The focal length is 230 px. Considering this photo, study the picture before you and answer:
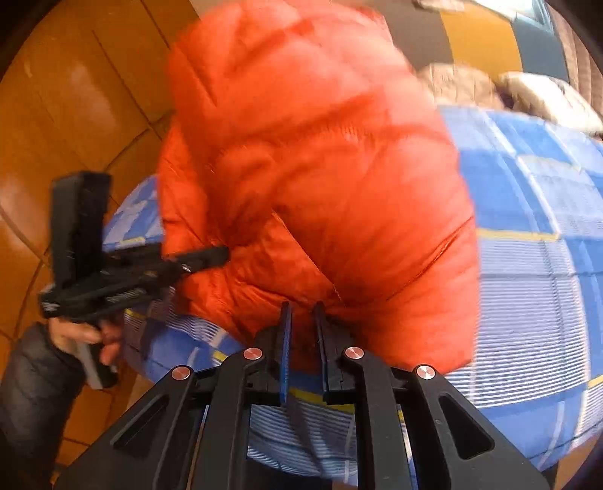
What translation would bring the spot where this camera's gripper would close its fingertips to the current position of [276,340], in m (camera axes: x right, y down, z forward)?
(-0.012, -0.001, -0.042)

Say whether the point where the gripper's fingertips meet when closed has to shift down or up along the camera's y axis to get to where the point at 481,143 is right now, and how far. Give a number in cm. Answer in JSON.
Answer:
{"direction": "up", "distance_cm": 20.0}

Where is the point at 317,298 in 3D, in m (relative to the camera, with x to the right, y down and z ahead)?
(0.008, 0.025, 0.121)

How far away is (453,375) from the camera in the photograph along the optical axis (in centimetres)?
11.7

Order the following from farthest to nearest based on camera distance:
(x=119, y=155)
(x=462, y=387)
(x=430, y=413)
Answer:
(x=119, y=155), (x=462, y=387), (x=430, y=413)

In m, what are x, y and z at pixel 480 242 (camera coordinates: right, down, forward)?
(0.164, -0.008, 0.169)

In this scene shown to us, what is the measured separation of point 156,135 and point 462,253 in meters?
1.224

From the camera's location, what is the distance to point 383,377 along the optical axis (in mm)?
62

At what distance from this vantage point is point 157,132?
856 millimetres

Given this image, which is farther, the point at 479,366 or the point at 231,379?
the point at 479,366

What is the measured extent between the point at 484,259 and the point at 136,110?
1255 mm

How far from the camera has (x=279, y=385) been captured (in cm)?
6.6

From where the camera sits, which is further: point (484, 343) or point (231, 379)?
point (484, 343)

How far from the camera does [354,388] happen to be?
64mm

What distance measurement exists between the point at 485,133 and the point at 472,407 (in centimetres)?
40.6

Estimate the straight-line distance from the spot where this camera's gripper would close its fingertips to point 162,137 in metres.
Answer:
1.185

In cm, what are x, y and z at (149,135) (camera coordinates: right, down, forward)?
(-72.0, -54.1, 81.6)

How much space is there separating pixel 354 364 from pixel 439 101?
86.8 cm

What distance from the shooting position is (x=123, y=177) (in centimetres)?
73.3

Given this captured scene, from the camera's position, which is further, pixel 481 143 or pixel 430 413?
pixel 481 143

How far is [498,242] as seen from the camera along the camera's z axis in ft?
0.524

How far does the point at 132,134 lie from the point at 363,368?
3.821 feet

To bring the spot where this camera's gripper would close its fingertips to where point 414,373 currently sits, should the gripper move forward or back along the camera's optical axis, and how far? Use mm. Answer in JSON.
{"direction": "back", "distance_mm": 66}

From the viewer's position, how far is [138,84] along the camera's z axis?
0.662 meters

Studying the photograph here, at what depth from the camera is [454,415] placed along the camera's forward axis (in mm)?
45

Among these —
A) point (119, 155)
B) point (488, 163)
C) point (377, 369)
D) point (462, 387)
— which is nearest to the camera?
point (377, 369)

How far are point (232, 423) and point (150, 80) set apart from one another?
1331mm
